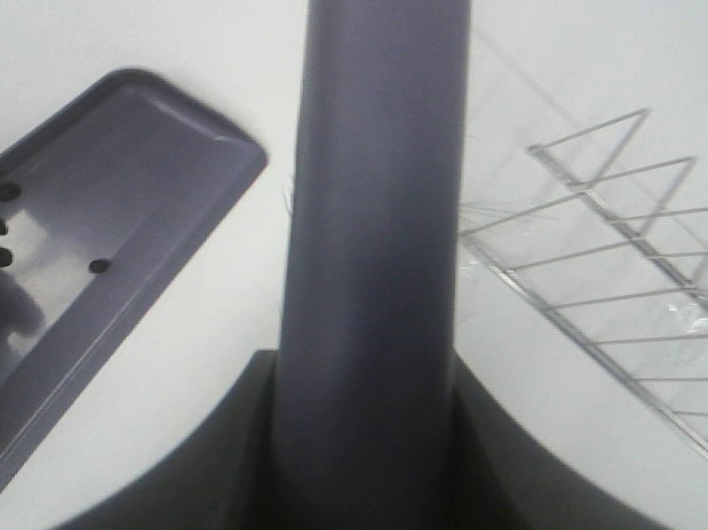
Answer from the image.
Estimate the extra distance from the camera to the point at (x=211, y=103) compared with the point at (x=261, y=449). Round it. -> 0.23 metres.
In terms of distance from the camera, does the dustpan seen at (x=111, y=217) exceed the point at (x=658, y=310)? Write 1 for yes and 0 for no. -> 0
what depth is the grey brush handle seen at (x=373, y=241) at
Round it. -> 0.09 metres.
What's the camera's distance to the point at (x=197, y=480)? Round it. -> 0.07 metres.
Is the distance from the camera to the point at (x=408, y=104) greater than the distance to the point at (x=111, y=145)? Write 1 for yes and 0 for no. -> 0
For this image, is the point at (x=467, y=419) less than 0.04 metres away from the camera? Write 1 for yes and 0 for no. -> 0
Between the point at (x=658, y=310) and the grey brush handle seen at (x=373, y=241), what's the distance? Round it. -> 0.36 metres.
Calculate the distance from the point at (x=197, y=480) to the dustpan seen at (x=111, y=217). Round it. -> 0.26 metres.
